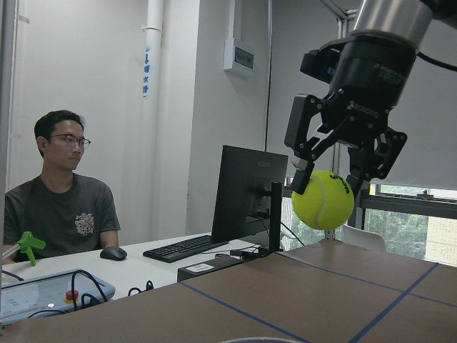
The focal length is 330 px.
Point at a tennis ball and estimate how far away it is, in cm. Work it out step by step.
Pixel: (324, 206)
Endpoints: (304, 222), (345, 181)
Apparent size = sqrt((345 - 304)^2 + (222 - 181)^2) = 58 px
Physical size ≈ 6.5 cm
Distance = focal length * physical size / apparent size = 330 * 6.5 / 58 = 37.0 cm
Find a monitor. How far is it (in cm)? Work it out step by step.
Pixel: (251, 174)
Endpoints: (245, 237), (257, 150)
Apparent size = sqrt((257 - 245)^2 + (237 - 150)^2) = 88 px
Physical size ≈ 31.9 cm
Distance = focal length * physical size / apparent size = 330 * 31.9 / 88 = 119.6 cm
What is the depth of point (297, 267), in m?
0.972
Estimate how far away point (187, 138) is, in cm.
243.5
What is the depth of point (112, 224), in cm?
150.4
